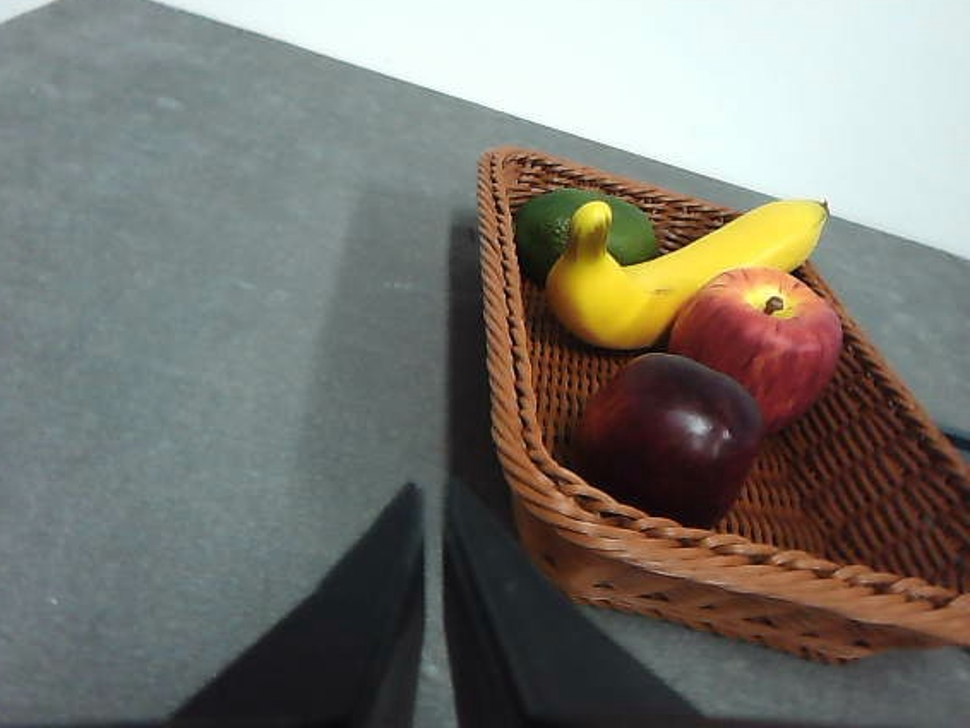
| the basket @ (826, 581) alignment move from the gripper's centerline | 4.4 in to the right, 3.1 in down |
| the green fruit @ (542, 223) L-R distance from jaws | 2.2 in to the right |
| viewer distance to the apple @ (754, 324) | 13.1 in |
| tool tip to the banana @ (610, 304) | 9.7 in |
